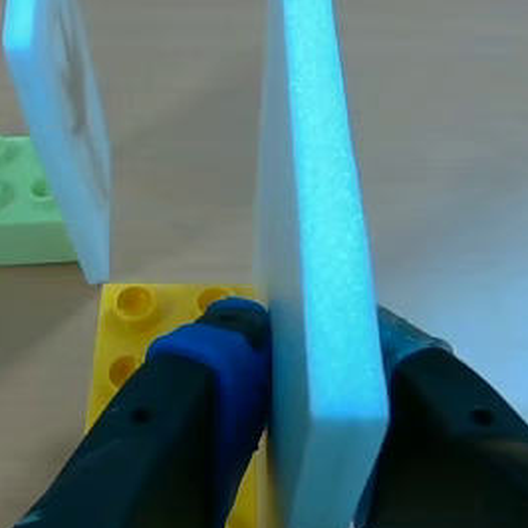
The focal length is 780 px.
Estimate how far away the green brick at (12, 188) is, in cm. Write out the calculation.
Real size: about 3.3 cm
Endpoints: (9, 138), (17, 263)
Size in the image = sqrt((17 - 9)^2 + (263 - 138)^2) = 125 px
Distance = focal length * real size / size in the image = 780 * 3.3 / 125 = 20.6 cm
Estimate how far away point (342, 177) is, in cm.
8.9
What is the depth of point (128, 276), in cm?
21.4
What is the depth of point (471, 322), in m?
0.212
